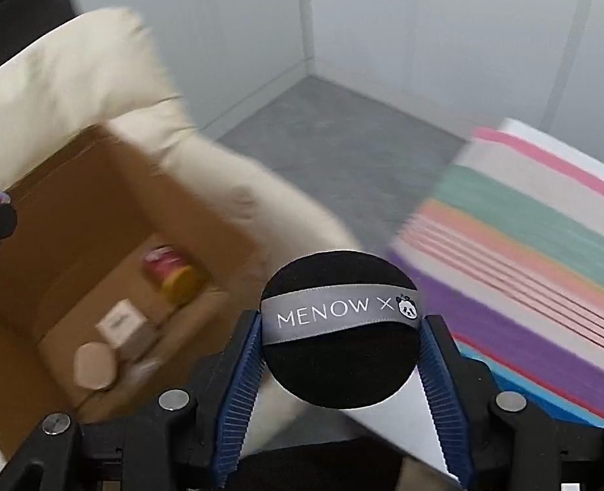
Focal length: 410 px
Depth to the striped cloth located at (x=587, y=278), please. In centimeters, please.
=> 42.3 centimeters
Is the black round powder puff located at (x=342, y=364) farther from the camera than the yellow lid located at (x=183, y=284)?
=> No
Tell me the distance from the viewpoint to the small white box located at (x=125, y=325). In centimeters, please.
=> 45.0 centimeters
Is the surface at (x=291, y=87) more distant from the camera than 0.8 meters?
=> Yes
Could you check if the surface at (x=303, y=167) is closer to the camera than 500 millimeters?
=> No
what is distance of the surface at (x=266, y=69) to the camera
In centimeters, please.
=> 131.4 centimeters
